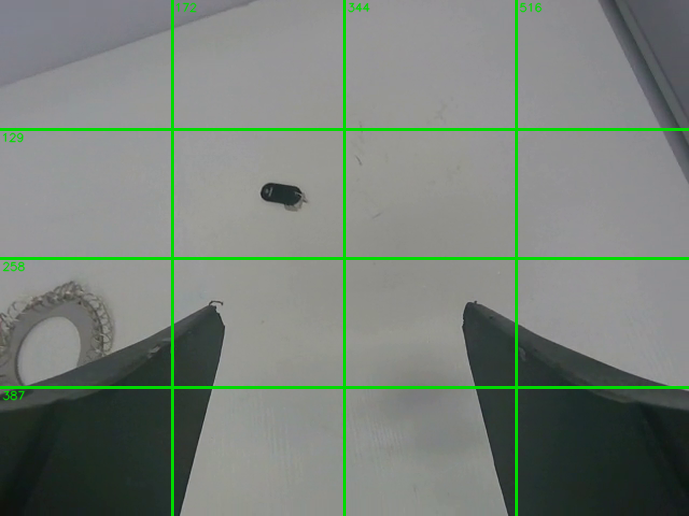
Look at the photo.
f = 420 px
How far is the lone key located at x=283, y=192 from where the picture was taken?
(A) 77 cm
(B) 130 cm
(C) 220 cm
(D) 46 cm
(D) 46 cm
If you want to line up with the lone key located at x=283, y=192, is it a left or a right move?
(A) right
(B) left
(B) left
